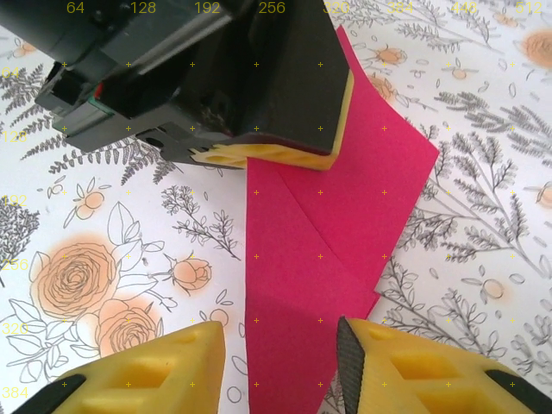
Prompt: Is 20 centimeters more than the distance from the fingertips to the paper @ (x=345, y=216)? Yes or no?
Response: yes

